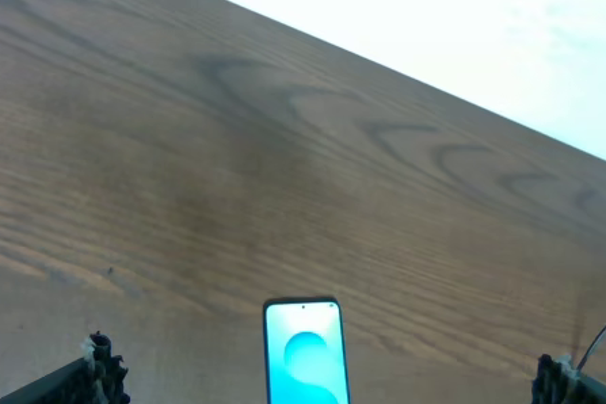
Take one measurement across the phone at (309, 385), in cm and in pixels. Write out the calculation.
Physical size ≈ 7.5 cm
Endpoints: (267, 388), (348, 384)
Size in the image = √((348 - 267)² + (388 - 384)²) = 81 px
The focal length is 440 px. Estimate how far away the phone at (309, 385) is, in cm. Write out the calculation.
Distance = focal length · physical size / size in the image = 440 · 7.5 / 81 = 40.7 cm
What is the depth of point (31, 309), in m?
0.342
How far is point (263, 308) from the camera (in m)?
0.410
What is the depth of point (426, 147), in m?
0.549
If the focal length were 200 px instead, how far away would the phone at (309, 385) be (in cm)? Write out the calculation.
Distance = focal length · physical size / size in the image = 200 · 7.5 / 81 = 18.5 cm
